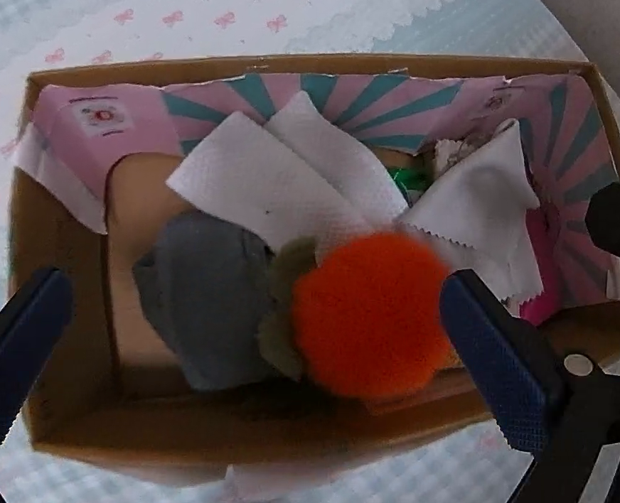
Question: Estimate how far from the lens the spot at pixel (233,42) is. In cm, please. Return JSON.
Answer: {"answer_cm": 30.2}

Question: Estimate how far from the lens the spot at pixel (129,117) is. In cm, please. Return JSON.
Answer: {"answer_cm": 21.3}

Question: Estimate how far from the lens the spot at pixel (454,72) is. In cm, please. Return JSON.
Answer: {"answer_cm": 20.3}

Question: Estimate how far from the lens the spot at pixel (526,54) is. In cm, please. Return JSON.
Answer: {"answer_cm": 35.3}

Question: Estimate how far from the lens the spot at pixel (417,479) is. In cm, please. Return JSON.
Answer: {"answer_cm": 28.0}

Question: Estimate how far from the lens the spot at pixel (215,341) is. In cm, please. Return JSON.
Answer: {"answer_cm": 21.7}

